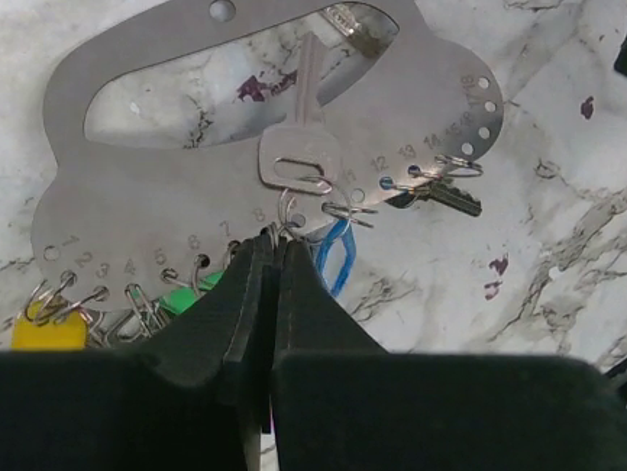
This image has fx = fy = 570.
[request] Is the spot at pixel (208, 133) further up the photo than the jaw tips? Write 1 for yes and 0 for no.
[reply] 1
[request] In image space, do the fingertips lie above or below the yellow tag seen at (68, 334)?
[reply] above
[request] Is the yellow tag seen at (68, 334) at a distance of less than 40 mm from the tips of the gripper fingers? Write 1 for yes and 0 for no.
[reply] 0
